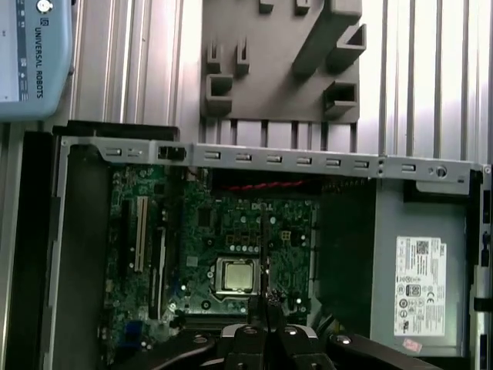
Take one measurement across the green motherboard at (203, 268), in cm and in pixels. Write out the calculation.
Actual size ≈ 24.4 cm
Edge pixels: (107, 262), (309, 276)
Size in the image = sqrt((309 - 107)^2 + (276 - 262)^2) = 202 px
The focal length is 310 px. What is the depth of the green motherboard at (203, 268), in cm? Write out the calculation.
Distance = focal length * actual size / size in the image = 310 * 24.4 / 202 = 37.4 cm
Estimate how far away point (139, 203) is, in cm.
35.8
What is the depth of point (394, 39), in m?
0.413
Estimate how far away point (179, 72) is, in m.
0.388
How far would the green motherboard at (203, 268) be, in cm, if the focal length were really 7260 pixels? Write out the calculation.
Distance = focal length * actual size / size in the image = 7260 * 24.4 / 202 = 877.0 cm
